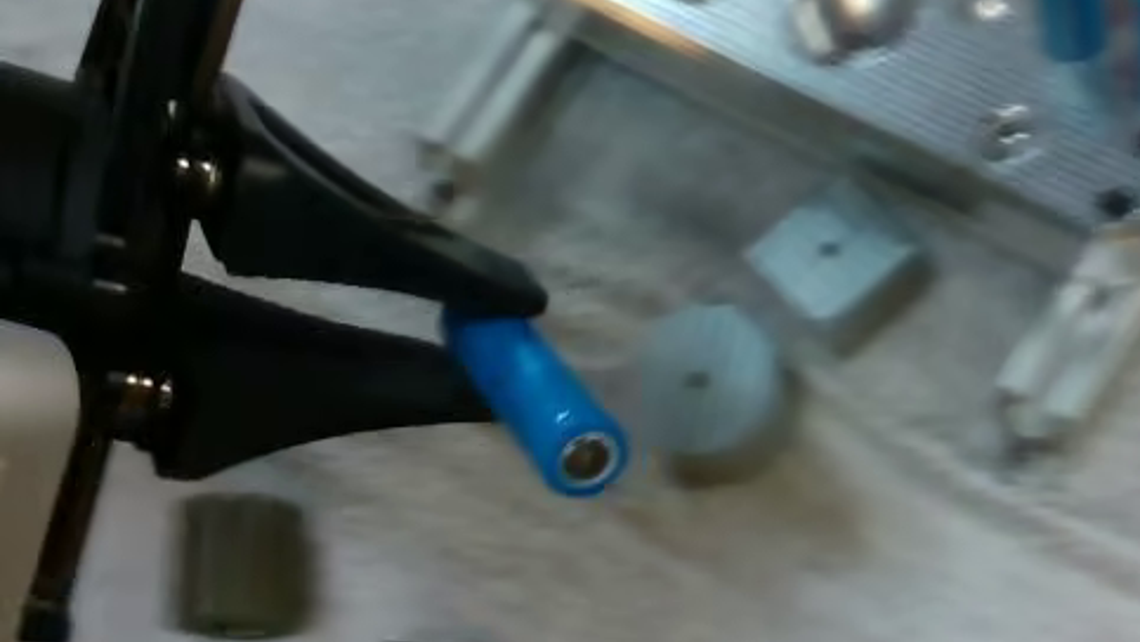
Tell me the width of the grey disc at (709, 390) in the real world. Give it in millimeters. around 46 mm
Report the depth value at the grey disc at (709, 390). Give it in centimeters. around 43.0 cm
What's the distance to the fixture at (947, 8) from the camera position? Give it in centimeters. around 42.1 cm
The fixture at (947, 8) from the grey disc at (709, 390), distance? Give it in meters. around 0.132 m
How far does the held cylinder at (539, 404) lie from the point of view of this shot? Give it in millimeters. around 294 mm
